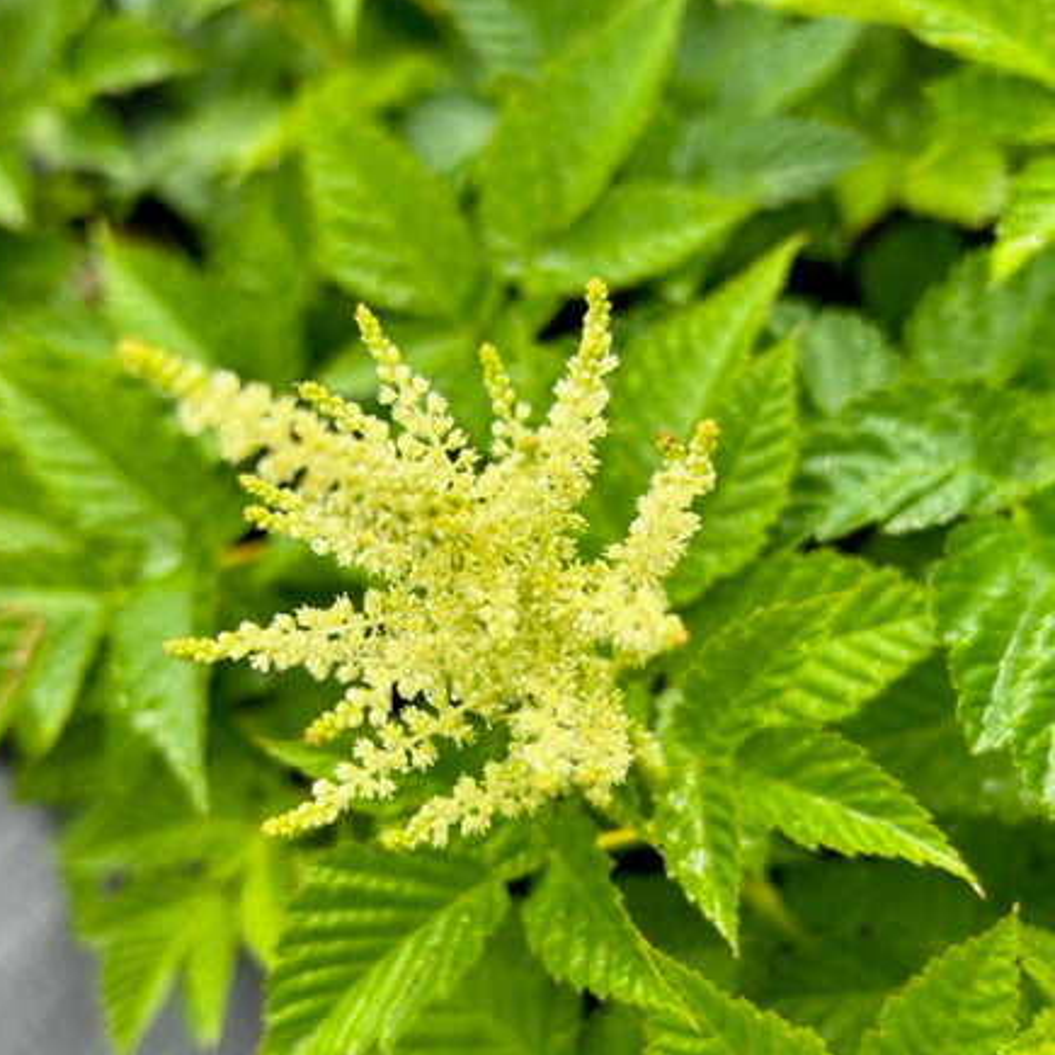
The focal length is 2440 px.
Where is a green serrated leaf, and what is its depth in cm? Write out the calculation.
Position in the image: (685, 374)
Opposite edges: (600, 517), (791, 238)
Apparent size = sqrt((791 - 600)**2 + (517 - 238)**2) = 338 px
Physical size ~ 6.2 cm
Depth = focal length * physical size / apparent size = 2440 * 6.2 / 338 = 44.8 cm
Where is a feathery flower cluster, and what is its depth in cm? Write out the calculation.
Position in the image: (452, 578)
Opposite edges: (141, 345), (617, 782)
Apparent size = sqrt((617 - 141)**2 + (782 - 345)**2) = 646 px
Physical size ~ 9.9 cm
Depth = focal length * physical size / apparent size = 2440 * 9.9 / 646 = 37.4 cm
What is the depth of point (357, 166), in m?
0.50
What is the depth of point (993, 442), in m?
0.45
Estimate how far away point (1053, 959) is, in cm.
40.6
